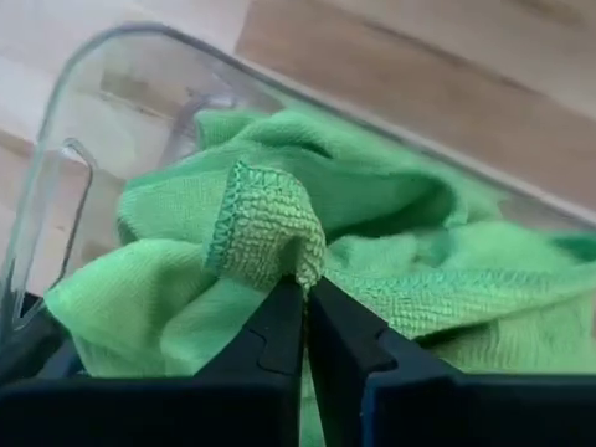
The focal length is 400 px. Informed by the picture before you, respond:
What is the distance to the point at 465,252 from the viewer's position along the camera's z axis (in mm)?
139

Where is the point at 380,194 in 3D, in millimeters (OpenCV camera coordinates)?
(32, -11, 162)

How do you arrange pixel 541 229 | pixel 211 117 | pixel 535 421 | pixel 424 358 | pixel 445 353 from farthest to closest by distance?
1. pixel 541 229
2. pixel 211 117
3. pixel 445 353
4. pixel 424 358
5. pixel 535 421

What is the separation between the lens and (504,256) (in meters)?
0.141

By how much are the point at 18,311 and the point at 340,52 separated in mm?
253

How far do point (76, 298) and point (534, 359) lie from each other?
5.94 inches

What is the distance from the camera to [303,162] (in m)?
0.165

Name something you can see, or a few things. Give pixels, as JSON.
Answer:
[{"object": "green microfiber towel", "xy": [363, 236]}, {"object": "clear basket", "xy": [51, 212]}]

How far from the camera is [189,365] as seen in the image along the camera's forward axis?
12.4cm

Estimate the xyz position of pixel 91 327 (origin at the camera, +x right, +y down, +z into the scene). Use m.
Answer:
(-0.069, 0.035, 0.129)

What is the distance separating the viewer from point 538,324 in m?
0.136

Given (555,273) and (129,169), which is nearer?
(555,273)

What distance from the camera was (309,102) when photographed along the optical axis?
22.1cm

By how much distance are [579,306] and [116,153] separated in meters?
0.226

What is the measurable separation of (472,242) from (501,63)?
0.128 meters

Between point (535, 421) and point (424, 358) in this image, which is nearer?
point (535, 421)

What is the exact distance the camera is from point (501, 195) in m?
0.241

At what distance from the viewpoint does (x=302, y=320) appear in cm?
8.3
